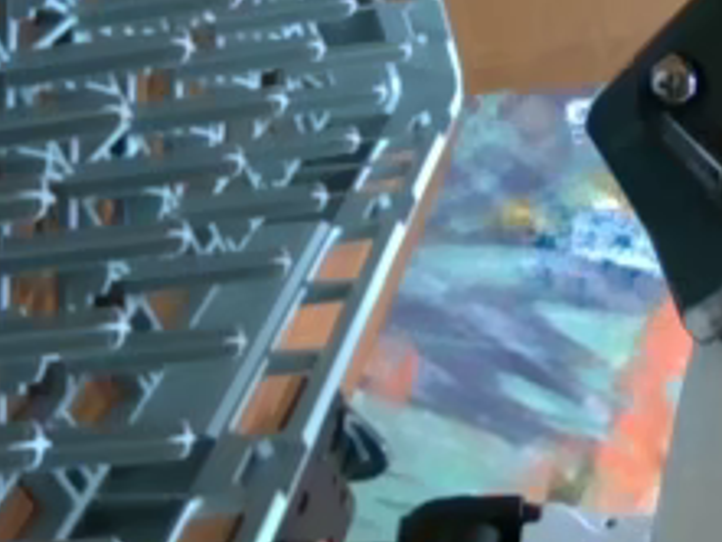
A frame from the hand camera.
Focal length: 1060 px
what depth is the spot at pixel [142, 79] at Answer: 0.560 m
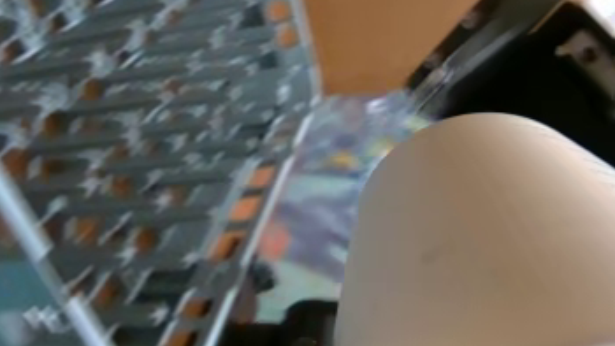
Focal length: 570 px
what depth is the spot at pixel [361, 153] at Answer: 1.144 m
